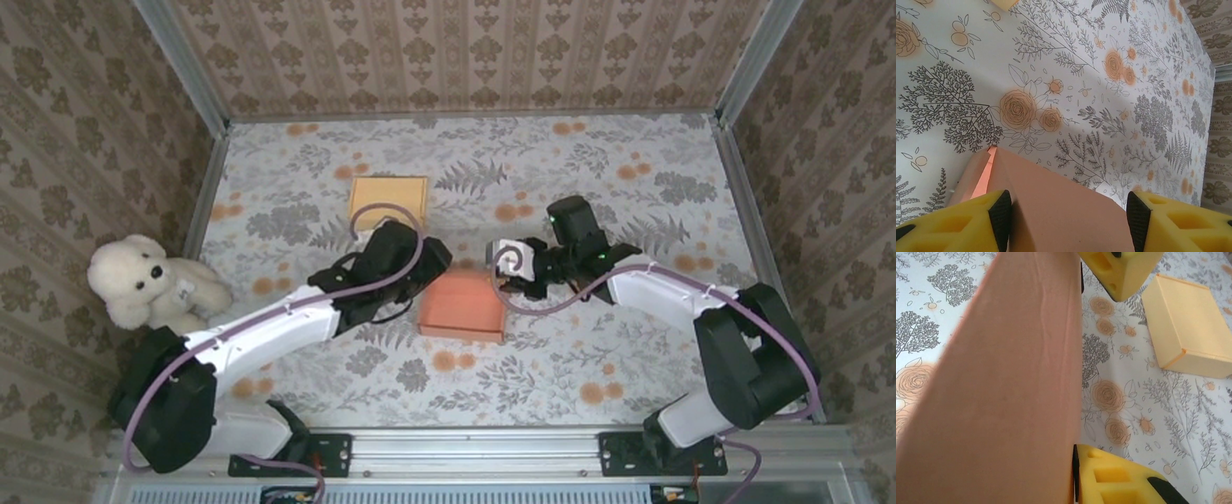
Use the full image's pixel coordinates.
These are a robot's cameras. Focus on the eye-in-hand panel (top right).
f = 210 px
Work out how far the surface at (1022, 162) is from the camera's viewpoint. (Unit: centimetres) Roughly 18.5 centimetres
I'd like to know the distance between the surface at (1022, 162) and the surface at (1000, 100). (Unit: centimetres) Roughly 6.2 centimetres
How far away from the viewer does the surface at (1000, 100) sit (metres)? Roughly 0.193 metres
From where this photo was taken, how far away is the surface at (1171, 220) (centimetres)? Roughly 6.8 centimetres
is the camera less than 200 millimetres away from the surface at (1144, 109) Nope
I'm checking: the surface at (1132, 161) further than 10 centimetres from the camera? Yep
